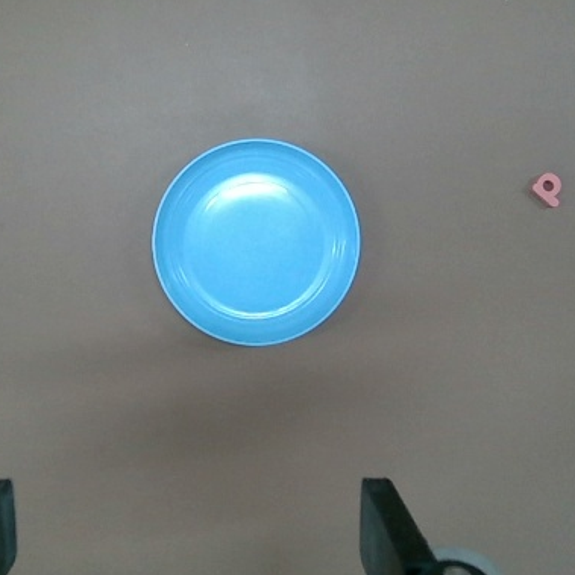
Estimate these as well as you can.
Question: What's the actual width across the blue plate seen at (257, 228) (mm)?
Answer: 197 mm.

